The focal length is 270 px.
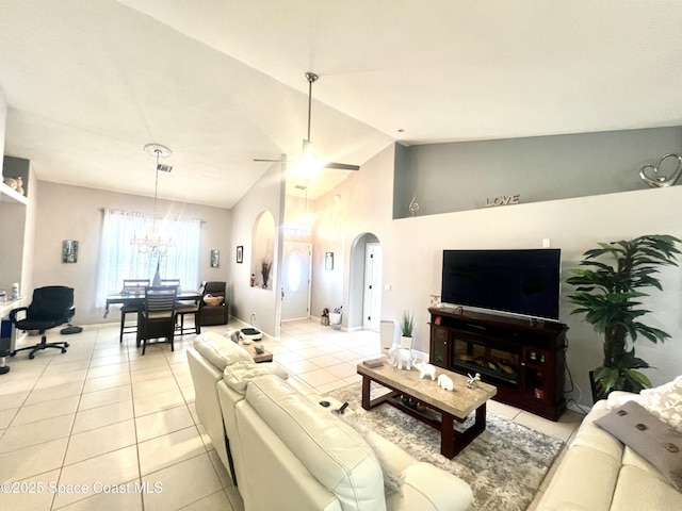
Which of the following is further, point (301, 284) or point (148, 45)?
point (301, 284)

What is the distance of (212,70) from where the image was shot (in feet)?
9.91

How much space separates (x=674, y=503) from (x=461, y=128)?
13.2ft

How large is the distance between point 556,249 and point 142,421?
4.44 metres

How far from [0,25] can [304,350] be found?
4.82 m

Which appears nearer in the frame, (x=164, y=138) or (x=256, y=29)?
(x=256, y=29)

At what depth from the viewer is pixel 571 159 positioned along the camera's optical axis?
3.56 meters

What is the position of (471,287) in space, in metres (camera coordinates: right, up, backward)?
(1.73, -0.43, -3.59)

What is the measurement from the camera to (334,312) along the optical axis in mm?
6305

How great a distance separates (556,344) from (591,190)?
2091mm

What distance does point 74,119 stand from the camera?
3.57 metres

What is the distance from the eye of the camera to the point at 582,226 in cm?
297

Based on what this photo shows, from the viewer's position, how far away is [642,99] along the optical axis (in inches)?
98.3

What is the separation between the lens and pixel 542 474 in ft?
6.51

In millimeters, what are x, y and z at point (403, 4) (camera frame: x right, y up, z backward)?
(441, 1775, -1910)

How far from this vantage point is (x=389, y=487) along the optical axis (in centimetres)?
108

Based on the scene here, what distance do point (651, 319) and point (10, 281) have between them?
8.23m

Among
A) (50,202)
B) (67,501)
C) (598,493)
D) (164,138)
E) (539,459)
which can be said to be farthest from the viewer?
(50,202)

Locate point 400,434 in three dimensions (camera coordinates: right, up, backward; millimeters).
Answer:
(530, -1609, -2420)

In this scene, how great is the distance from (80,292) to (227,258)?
293cm

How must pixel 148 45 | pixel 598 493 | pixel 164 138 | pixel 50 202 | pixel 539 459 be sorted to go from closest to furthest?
pixel 598 493, pixel 539 459, pixel 148 45, pixel 164 138, pixel 50 202

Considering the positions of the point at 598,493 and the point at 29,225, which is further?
the point at 29,225

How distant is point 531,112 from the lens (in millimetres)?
3076
